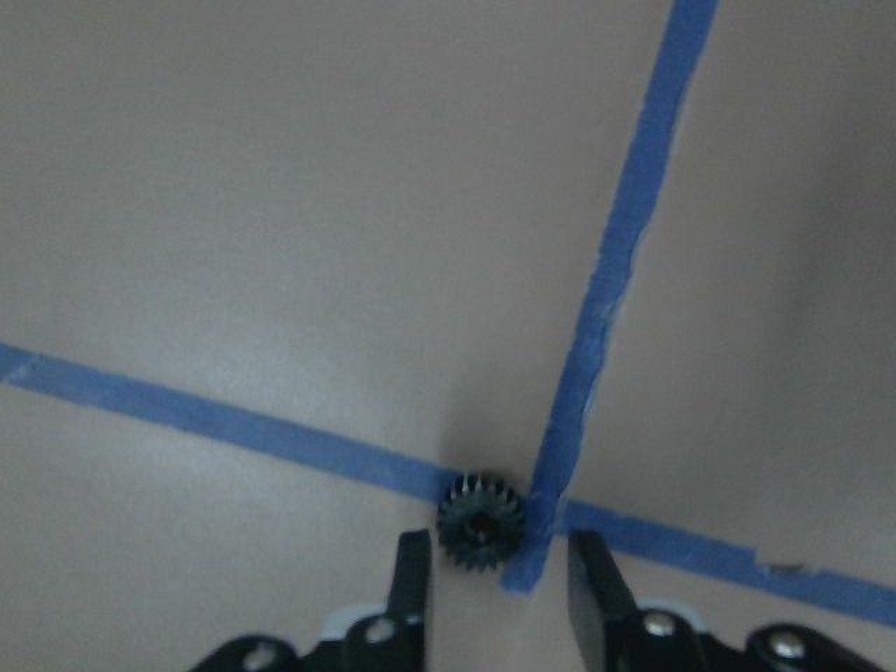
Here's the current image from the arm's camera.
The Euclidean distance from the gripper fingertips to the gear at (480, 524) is 0.5 in.
